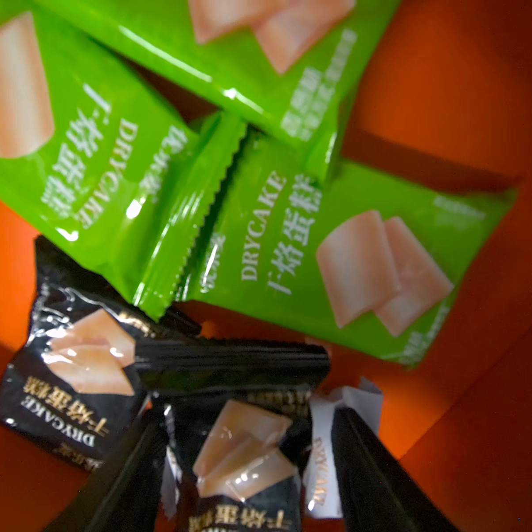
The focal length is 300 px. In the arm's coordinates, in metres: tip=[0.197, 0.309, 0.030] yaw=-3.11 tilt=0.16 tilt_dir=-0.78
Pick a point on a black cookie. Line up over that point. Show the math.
Black cookie: at (240, 459)
Spot straight below the gripper: (236, 433)
Error right in the image ≈ 0.002 m
Error up in the image ≈ 0.008 m (measured in the arm's xy plane; from this camera angle, the point appears below the landing spot)
Image right, in the arm's axes = (cos(yaw), sin(yaw)) = (cos(-3.11), sin(-3.11)) = (-1.000, -0.032)
Image up, in the arm's axes = (-sin(yaw), cos(yaw)) = (0.032, -1.000)
Move = error right × image right + error up × image up = 0.002 × (-1.000, -0.032) + 0.008 × (0.032, -1.000) = (-0.002, -0.008) m
Goal = tip + move = (0.197, 0.309) + (-0.002, -0.008) = (0.195, 0.301) m
Distance to move = √((-0.002)² + (-0.008)²) = 0.008 m
Lined up already (within 0.02 m)? 0.008 < 0.02, so yes
